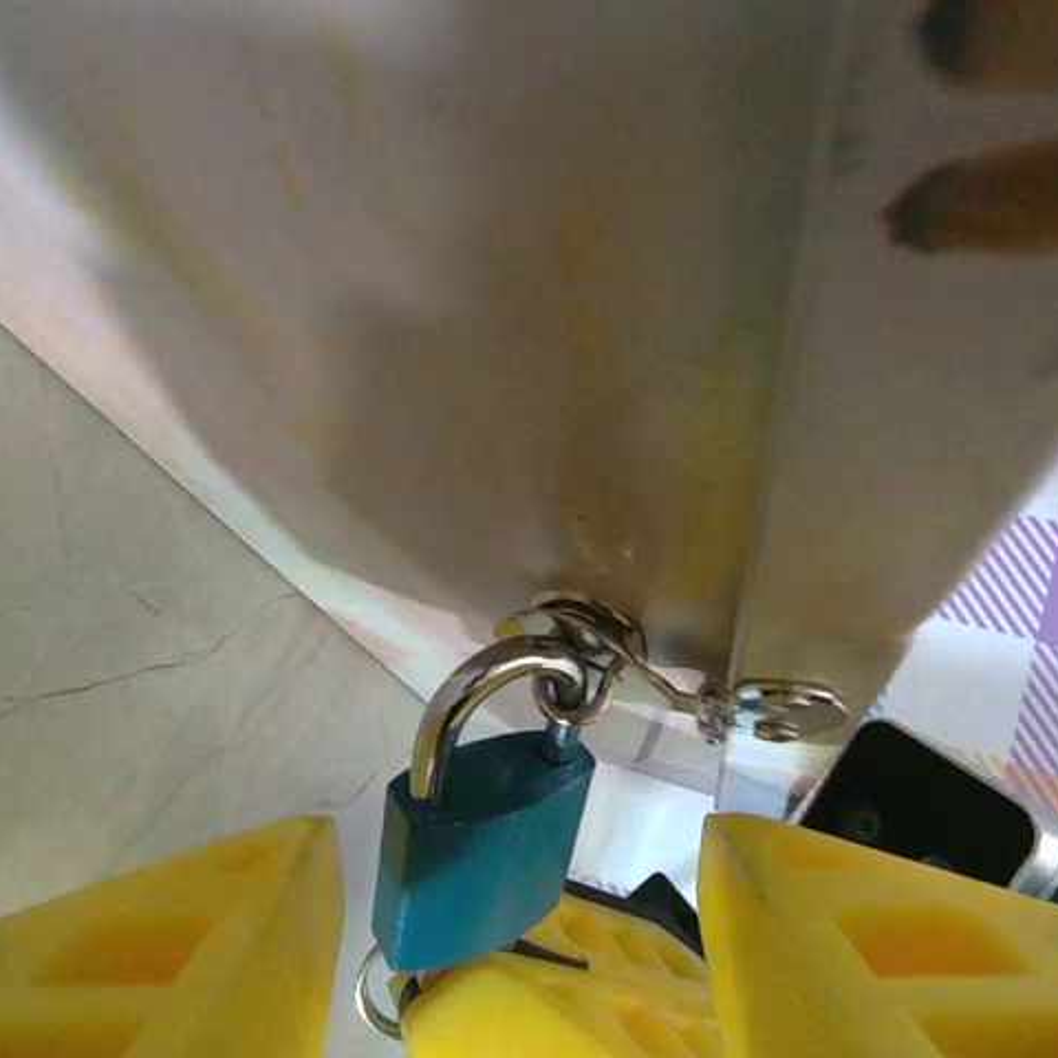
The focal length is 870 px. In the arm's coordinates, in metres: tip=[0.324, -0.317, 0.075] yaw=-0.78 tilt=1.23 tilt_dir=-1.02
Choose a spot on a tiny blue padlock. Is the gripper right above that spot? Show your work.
Tiny blue padlock: pixel (477, 843)
Where the gripper would land: (451, 837)
Gap right in the image ≈ 0.000 m
Gap up in the image ≈ 0.001 m
Image right, in the arm's axes = (cos(yaw), sin(yaw)) = (cos(-0.78), sin(-0.78)) = (0.711, -0.703)
Image up, in the arm's axes = (-sin(yaw), cos(yaw)) = (0.703, 0.711)
Move = gap right × image right + gap up × image up = 0.000 × (0.711, -0.703) + 0.001 × (0.703, 0.711) = (0.001, 0.001) m
Goal = tip + move = (0.324, -0.317) + (0.001, 0.001) = (0.325, -0.316) m
Length of the move = √(0.001² + 0.001²) = 0.001 m
Lined up (within 0.02 m)? 0.001 < 0.02, so yes
